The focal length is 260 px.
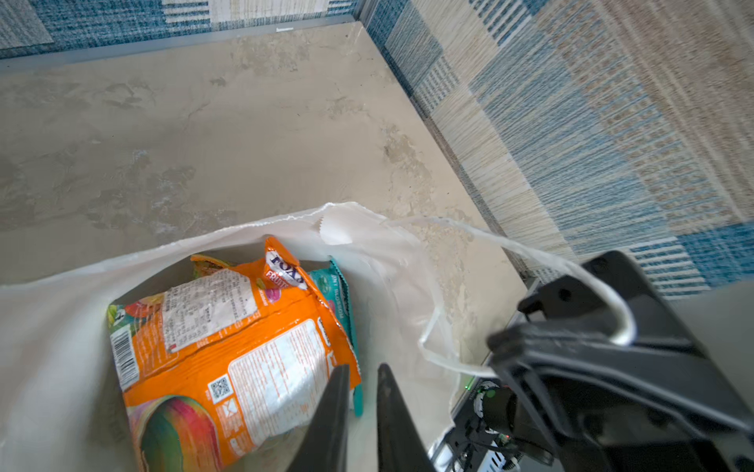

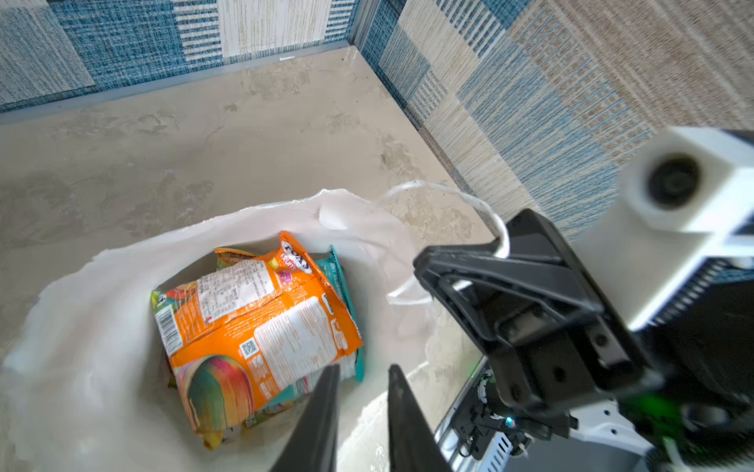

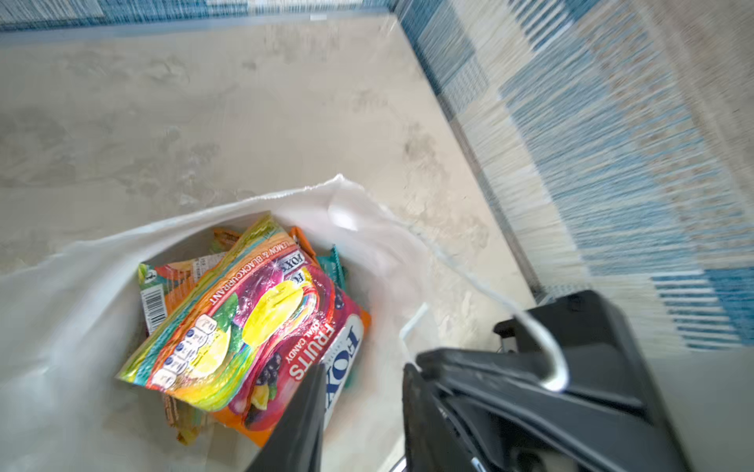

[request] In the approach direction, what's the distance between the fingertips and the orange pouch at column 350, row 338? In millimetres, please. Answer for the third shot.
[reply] 99mm
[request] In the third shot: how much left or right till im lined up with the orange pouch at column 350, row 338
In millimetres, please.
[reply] left: 8mm
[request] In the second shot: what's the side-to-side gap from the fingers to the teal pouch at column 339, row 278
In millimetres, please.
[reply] left: 23mm
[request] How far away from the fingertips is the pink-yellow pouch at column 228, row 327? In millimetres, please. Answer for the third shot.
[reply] 125mm
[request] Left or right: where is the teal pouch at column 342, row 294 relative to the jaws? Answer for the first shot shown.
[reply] left
